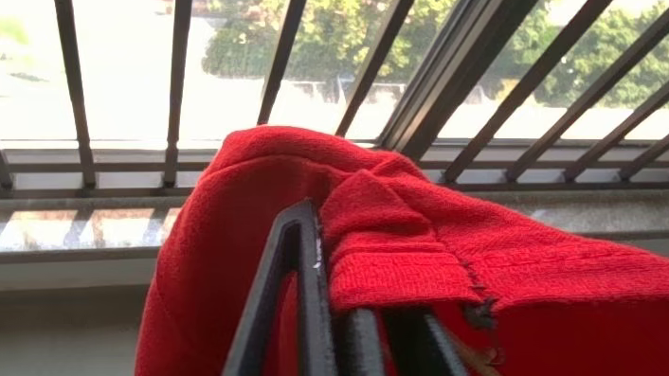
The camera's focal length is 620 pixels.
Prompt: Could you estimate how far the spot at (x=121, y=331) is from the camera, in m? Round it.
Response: 1.2 m.

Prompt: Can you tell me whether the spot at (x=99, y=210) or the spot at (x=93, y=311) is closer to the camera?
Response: The spot at (x=99, y=210).

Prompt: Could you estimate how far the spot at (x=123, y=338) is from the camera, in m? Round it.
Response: 1.2 m.

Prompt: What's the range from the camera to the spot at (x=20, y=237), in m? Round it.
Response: 1.0 m.

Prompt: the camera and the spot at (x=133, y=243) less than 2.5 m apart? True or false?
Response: True.

